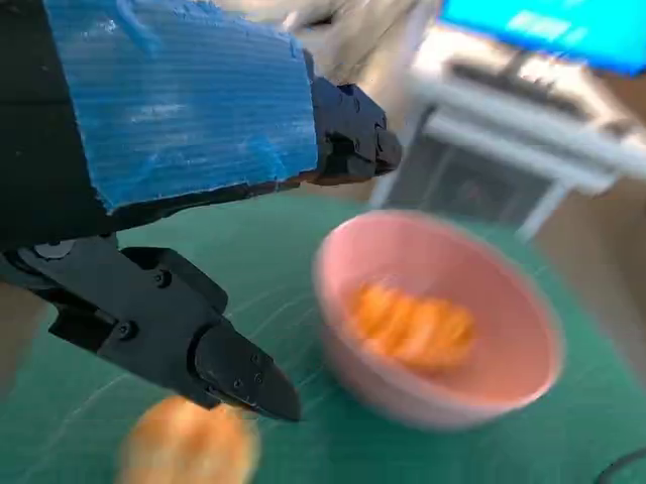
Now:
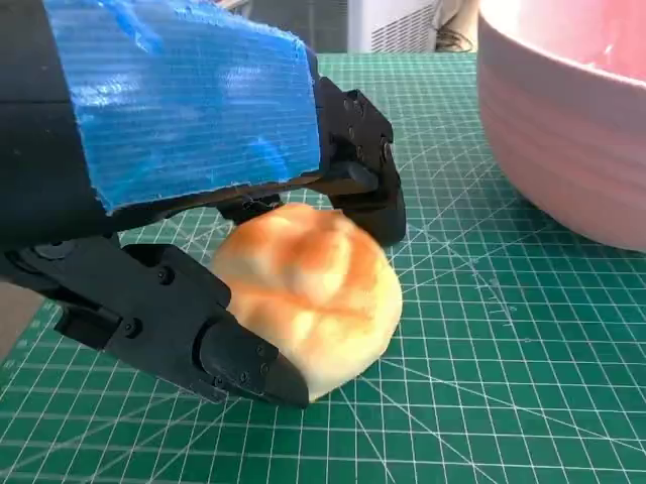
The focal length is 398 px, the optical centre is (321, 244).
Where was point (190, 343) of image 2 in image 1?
on the gripper
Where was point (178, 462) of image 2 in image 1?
out of view
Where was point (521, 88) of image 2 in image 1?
[332, 331]
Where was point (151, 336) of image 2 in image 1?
on the gripper
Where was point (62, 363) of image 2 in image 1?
out of view
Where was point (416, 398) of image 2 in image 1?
out of view
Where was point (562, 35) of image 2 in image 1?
[376, 248]
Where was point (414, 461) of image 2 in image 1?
out of view
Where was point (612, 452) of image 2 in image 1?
out of view
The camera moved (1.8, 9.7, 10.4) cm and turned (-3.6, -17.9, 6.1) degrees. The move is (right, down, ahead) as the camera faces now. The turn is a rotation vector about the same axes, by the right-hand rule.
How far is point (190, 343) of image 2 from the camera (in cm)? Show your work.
Match in image 1: it moves with the camera, so can't triangulate
Depth by eye ~ 8.5 cm
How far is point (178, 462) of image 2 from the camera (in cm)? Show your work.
Match in image 1: out of view, so can't triangulate
Depth by eye ~ 13.0 cm
